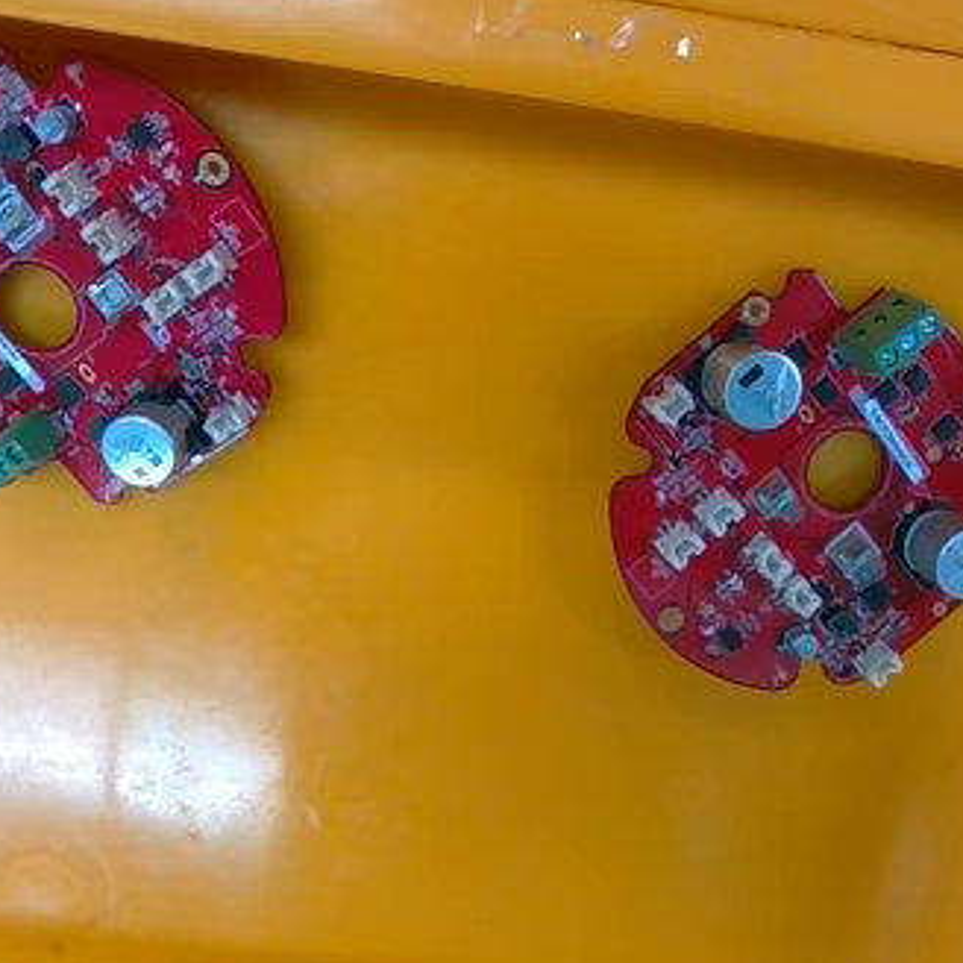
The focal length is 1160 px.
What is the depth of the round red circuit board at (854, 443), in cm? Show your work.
Actual span ≈ 9.0 cm
Opposite edges: (662, 636), (959, 339)
Span in the image = √((959 - 662)² + (636 - 339)²) = 420 px
Depth = focal length · actual span / span in the image = 1160 · 9.0 / 420 = 24.9 cm
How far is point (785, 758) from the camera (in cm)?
28.8
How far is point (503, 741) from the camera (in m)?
0.285
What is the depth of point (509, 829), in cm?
29.6
